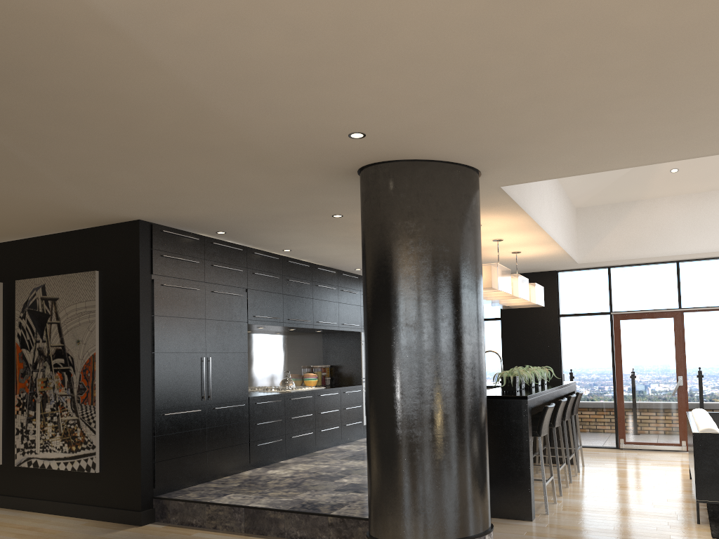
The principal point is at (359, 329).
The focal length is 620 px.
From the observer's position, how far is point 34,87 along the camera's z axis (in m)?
2.93

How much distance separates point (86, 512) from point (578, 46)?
549cm

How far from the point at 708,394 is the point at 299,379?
681cm

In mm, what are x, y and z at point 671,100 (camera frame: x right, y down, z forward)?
(1646, -1204, 3268)

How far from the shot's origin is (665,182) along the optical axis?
26.9 ft

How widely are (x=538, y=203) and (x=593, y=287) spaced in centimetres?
370

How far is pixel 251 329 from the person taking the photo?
810 cm

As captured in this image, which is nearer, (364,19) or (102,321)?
(364,19)

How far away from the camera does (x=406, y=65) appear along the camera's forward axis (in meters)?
2.80

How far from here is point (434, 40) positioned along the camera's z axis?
2.59 meters

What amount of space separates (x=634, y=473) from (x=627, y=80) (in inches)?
218

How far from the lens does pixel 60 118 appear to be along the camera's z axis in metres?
3.31

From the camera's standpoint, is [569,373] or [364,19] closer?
[364,19]

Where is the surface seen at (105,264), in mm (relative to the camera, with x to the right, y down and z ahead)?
(-2365, -596, 5776)

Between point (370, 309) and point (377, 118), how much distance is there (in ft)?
4.23

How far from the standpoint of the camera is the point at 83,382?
19.0 feet

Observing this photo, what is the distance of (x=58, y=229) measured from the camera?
5.93 metres

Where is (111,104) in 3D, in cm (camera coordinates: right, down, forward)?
(-126, -114, 314)

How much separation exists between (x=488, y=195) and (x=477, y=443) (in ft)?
6.84

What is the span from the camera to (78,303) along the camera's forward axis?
19.3 ft

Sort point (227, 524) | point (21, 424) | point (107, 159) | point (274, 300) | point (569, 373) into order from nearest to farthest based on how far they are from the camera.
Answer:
point (107, 159) → point (227, 524) → point (21, 424) → point (274, 300) → point (569, 373)

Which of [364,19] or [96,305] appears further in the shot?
[96,305]

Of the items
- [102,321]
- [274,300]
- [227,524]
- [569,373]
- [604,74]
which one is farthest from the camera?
[569,373]
